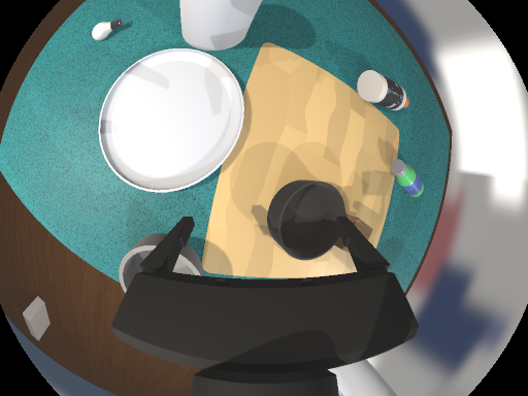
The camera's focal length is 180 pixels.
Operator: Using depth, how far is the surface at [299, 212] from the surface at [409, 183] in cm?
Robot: 24.1
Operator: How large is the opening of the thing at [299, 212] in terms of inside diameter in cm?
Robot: 8.9
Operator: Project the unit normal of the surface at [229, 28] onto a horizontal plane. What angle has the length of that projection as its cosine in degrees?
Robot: 1
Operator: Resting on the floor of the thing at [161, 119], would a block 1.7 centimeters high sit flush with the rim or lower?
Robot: No.
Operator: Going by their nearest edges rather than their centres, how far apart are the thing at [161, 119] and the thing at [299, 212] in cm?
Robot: 7.1
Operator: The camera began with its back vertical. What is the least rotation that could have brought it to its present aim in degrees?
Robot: 69
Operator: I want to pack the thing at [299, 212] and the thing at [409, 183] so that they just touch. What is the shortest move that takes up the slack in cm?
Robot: 15.8
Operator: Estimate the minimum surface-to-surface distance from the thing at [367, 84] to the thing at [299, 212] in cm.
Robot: 16.5
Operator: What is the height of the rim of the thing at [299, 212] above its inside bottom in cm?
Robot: 3.2
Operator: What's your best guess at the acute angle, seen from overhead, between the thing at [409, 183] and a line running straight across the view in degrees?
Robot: 22
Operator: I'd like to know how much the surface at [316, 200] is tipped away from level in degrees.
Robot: 0
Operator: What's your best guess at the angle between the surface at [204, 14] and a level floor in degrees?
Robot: 89
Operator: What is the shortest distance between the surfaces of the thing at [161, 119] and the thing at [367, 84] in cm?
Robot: 20.0
